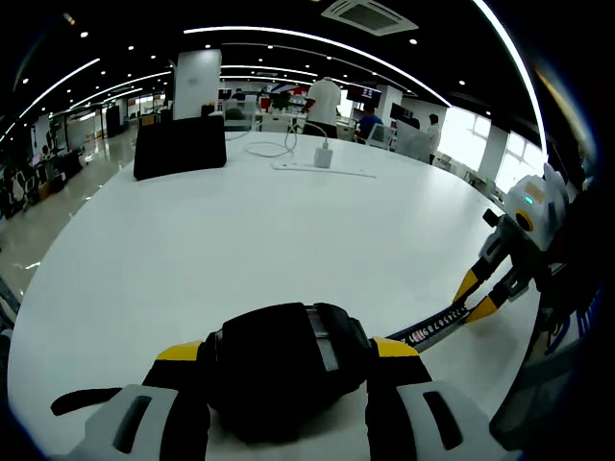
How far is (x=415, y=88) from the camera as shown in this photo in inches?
156.99

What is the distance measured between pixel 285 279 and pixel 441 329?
172 mm

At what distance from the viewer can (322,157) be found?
490 mm

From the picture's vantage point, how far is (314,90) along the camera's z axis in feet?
8.320

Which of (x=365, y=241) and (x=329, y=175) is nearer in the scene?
(x=365, y=241)

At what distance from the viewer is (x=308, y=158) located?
573 millimetres

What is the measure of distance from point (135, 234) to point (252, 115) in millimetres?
2968

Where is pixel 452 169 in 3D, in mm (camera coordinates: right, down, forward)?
(4280, -2033, 4200)

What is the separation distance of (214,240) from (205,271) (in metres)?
0.050

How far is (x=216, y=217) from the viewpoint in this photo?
270mm

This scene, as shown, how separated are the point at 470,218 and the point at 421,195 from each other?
201 millimetres

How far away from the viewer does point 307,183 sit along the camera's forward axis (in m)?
0.408

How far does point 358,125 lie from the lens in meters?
3.097

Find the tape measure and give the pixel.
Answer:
(280,385)

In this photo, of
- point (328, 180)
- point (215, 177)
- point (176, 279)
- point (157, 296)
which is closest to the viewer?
point (157, 296)

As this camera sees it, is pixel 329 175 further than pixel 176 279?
Yes

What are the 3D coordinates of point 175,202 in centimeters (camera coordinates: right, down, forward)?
(-20.0, -6.7, 29.1)

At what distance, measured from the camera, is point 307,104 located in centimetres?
268.5
